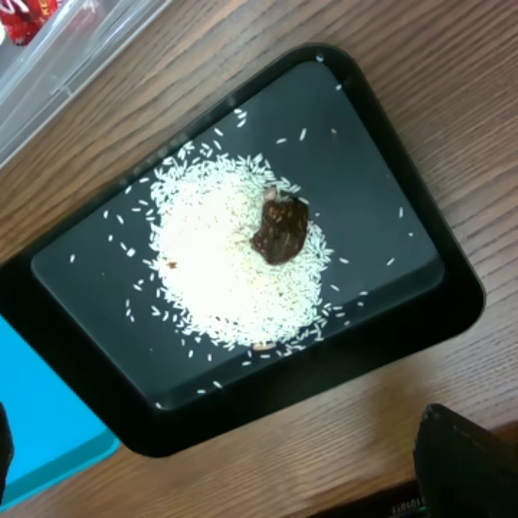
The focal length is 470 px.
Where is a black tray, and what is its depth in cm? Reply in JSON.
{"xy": [171, 397], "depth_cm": 38.3}
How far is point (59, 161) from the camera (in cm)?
31.0
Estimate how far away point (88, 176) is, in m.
0.31
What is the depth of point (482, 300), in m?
0.26
